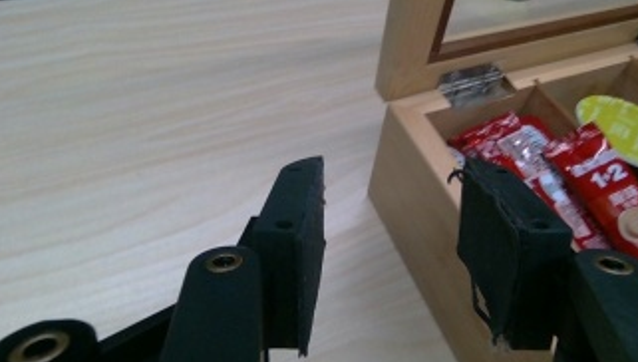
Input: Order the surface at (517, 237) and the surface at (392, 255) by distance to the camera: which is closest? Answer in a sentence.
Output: When the surface at (517, 237) and the surface at (392, 255) are compared by distance to the camera, the closer is the surface at (517, 237).
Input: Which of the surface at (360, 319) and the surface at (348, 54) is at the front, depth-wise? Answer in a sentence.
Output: Comparing the surface at (360, 319) and the surface at (348, 54), the smaller distance from the camera belongs to the surface at (360, 319).
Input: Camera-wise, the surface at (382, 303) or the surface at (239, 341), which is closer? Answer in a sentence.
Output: In the depth comparison of the surface at (382, 303) and the surface at (239, 341), the closer one is the surface at (239, 341).
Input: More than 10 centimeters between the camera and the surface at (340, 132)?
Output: Yes.
